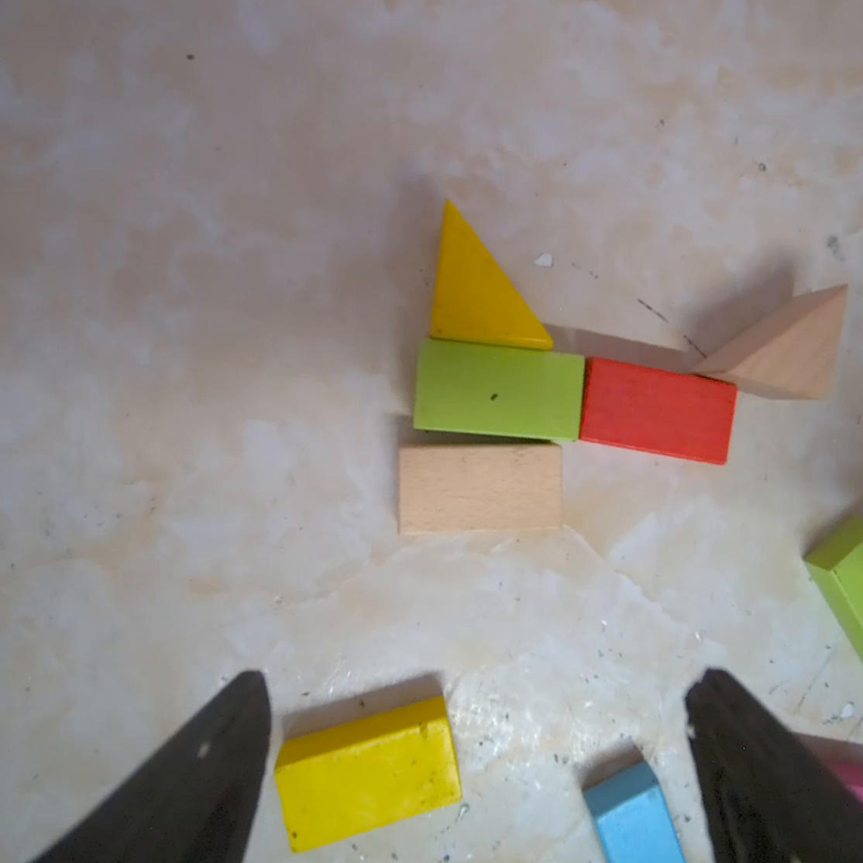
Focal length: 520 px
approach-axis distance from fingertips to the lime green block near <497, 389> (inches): 4
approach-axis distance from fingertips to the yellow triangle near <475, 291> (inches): 4
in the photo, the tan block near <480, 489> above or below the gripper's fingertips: above
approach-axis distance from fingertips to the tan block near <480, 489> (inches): 4
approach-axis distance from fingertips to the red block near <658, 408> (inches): 4
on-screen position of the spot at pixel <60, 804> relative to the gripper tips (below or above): below
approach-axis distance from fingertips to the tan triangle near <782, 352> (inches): 4
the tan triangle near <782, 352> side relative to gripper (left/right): right
